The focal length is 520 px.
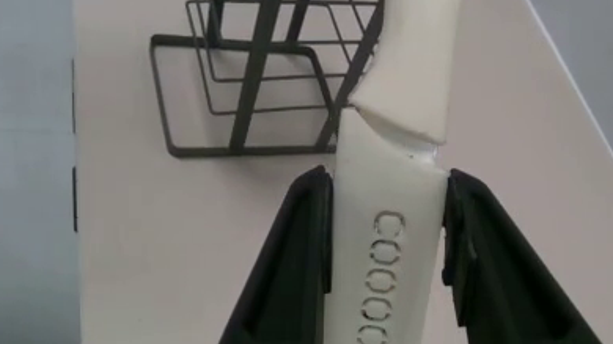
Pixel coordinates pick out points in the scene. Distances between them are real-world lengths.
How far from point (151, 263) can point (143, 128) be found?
0.355 feet

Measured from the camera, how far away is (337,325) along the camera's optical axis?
4.67 inches

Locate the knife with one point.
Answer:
(395,231)

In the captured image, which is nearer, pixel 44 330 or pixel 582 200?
pixel 582 200

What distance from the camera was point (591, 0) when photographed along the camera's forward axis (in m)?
0.61

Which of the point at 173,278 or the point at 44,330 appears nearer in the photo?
the point at 173,278

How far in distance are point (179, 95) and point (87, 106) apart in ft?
0.22

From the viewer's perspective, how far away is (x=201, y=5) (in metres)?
0.47

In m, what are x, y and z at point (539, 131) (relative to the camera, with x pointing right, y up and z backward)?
(0.247, 0.043, -0.525)

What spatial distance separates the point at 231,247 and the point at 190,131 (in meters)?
0.10

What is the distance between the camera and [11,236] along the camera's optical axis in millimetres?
1069

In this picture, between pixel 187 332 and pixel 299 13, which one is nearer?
pixel 187 332

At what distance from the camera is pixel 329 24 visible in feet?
1.68

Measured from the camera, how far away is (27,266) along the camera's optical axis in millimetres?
1044

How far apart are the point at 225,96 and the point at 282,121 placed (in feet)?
0.16

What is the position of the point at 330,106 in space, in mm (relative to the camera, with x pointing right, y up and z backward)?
(22, 57, -453)

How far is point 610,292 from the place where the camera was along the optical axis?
441 mm

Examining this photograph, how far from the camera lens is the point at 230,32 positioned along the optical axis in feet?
1.54
